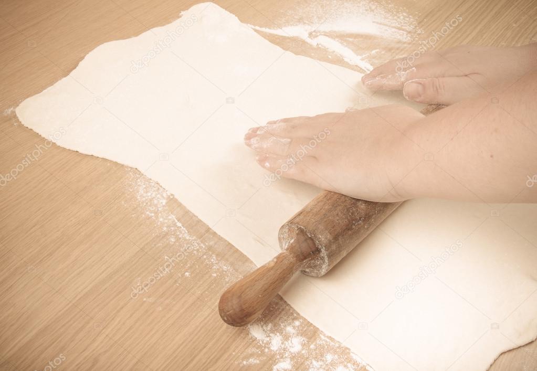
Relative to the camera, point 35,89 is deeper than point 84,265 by 11.2 cm.
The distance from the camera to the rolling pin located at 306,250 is 60.0 cm.
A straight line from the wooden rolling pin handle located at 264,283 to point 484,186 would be 20.5 cm long.
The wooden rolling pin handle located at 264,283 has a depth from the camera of 58.8 cm.
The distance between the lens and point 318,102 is 74.4 cm.
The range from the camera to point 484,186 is 55.6 cm.
